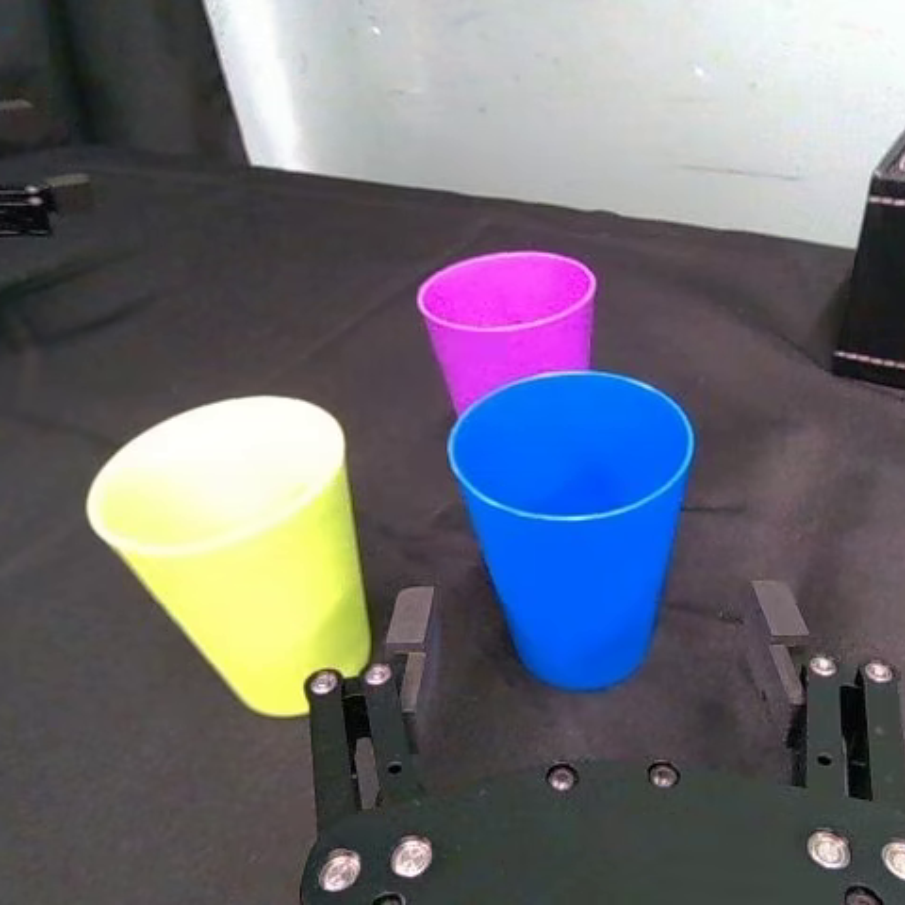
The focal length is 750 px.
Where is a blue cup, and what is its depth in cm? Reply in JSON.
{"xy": [568, 462], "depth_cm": 23.1}
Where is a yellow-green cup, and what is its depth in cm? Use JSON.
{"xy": [225, 508], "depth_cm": 22.4}
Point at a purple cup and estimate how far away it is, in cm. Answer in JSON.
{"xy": [485, 334], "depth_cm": 23.7}
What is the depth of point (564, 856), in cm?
11.2
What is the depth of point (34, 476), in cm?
33.0
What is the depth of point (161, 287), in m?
0.487
